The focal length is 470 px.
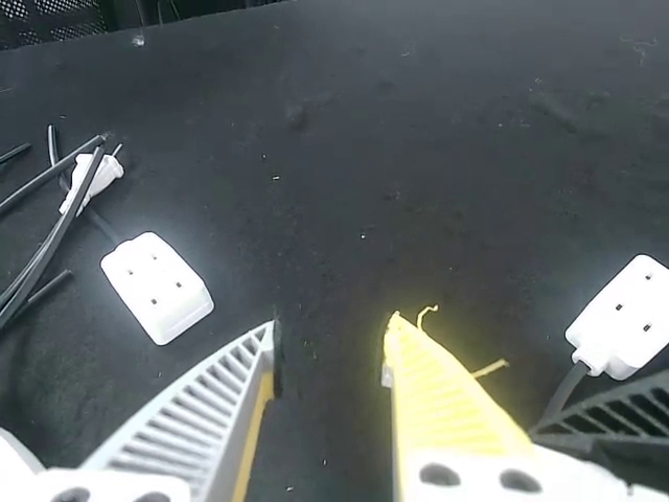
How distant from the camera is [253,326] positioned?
21.4 centimetres

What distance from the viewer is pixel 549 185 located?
0.862 feet

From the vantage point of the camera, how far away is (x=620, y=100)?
30.7 cm

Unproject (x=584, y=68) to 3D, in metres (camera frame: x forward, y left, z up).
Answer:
(0.330, -0.181, 0.122)

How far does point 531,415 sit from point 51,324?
211 millimetres

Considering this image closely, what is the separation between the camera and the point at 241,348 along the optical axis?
4.26 inches

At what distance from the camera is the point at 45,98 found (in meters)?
0.327

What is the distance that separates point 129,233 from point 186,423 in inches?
7.26

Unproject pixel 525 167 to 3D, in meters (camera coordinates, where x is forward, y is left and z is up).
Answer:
(0.272, -0.115, 0.044)

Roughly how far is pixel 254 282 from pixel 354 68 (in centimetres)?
18.8

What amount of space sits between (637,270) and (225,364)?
7.38 inches

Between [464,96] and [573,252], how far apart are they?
0.433 feet

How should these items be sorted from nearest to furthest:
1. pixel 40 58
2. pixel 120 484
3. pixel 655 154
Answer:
pixel 120 484
pixel 655 154
pixel 40 58

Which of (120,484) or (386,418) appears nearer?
(120,484)

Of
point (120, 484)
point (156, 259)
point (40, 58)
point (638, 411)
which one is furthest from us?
point (40, 58)

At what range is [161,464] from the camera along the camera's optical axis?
0.078 m

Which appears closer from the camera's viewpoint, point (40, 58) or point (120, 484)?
point (120, 484)

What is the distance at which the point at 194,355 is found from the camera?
0.680 feet

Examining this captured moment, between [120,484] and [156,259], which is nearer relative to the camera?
[120,484]

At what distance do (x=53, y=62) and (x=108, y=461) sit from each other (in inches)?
14.48

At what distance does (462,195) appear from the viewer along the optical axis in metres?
0.260

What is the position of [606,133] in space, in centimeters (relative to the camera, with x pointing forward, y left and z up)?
(28.8, -17.1, 6.8)

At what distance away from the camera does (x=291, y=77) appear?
13.09 inches
